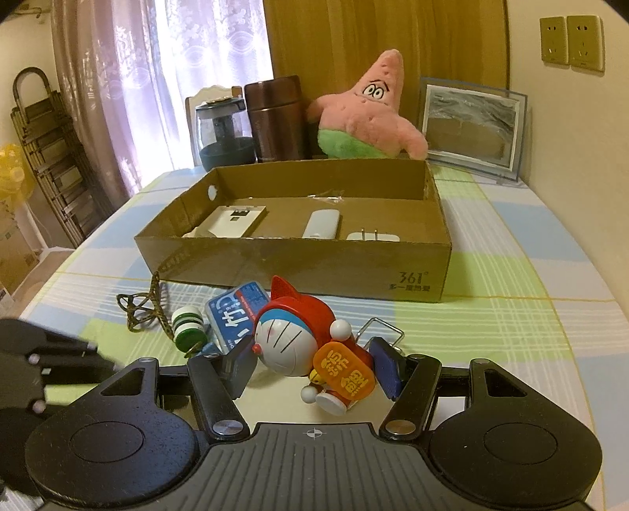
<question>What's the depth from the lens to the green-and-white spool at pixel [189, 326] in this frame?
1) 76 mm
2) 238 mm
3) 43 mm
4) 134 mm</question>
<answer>2) 238 mm</answer>
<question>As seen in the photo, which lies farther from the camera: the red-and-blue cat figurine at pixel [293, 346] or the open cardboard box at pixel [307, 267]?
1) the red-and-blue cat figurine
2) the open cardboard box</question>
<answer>2) the open cardboard box</answer>
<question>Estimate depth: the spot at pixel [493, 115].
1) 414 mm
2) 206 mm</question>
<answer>1) 414 mm</answer>
